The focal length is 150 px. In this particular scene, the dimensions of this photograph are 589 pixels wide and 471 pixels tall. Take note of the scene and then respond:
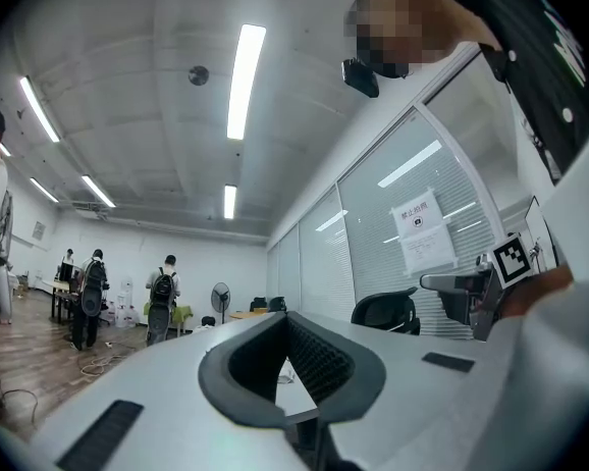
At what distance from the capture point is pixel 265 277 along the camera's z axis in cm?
451.7

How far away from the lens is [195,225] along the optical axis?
4.144 m

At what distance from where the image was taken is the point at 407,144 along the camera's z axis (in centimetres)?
92.5

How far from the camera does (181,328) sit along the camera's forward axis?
308.7 centimetres

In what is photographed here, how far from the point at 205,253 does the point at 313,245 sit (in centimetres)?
346.3

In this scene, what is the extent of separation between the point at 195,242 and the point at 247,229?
1.628 metres

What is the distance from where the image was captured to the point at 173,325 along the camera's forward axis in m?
2.964

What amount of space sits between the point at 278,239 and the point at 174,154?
2.944 m

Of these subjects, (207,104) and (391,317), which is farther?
(207,104)

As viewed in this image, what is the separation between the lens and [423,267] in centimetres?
78.3

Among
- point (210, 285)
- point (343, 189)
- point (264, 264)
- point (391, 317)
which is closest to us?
point (391, 317)

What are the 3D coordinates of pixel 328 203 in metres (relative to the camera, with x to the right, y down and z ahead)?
(0.422, -0.397, 1.859)

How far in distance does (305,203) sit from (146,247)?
4.601 metres

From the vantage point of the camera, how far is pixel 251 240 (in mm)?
4395

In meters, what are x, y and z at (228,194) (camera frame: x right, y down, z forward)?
(-1.157, -0.734, 2.538)

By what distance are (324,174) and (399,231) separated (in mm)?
1318

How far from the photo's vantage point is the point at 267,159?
2852 millimetres

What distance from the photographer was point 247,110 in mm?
1279

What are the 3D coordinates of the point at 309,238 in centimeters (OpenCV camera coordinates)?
(21.5, 3.7, 222.9)

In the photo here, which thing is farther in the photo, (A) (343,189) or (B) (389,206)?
(A) (343,189)

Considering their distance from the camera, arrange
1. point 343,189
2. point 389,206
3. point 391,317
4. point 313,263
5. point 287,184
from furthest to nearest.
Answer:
point 287,184 → point 313,263 → point 343,189 → point 389,206 → point 391,317

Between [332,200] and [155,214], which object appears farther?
[155,214]

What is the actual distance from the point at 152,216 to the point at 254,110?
14.002ft
